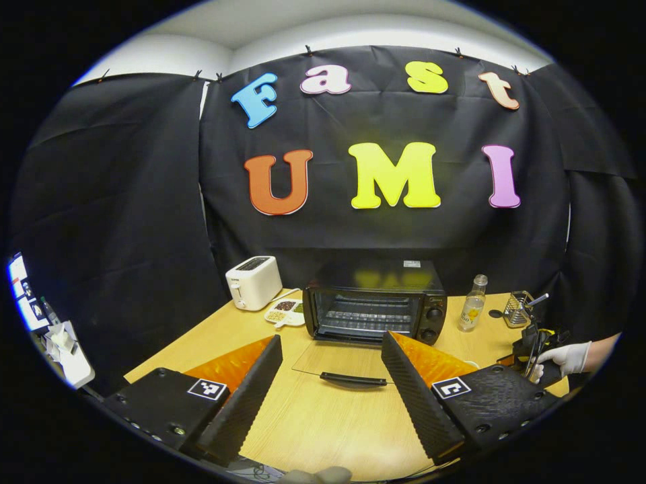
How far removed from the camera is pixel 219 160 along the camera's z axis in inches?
32.57

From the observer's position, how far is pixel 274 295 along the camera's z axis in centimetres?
75.0

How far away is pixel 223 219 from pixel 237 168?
26.5 centimetres

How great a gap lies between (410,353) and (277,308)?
0.63m

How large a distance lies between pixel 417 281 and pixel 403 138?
60.3 centimetres

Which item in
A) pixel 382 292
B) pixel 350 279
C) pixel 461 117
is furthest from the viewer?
pixel 461 117

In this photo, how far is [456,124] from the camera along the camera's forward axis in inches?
23.47

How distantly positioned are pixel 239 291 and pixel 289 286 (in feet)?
0.92

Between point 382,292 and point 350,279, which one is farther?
point 350,279

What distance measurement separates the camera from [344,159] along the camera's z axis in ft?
2.46

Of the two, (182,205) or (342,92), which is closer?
(342,92)

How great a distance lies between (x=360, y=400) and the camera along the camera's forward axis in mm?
306

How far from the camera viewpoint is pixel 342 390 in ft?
1.11

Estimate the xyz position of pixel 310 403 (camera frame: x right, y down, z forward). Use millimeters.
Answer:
(-31, 359, 307)

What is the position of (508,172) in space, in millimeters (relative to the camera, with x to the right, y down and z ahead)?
(697, -311, 545)

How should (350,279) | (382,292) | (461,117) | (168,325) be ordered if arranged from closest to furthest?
(382,292), (350,279), (461,117), (168,325)

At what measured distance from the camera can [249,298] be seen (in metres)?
0.65

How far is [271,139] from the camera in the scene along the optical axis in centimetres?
78.7

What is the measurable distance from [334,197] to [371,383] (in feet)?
2.25

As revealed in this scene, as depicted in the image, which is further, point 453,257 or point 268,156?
point 268,156

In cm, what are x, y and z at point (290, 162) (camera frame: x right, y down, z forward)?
(-13.2, -35.9, 79.3)

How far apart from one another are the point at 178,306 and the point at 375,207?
0.97m

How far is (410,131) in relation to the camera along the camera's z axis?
66.3 cm
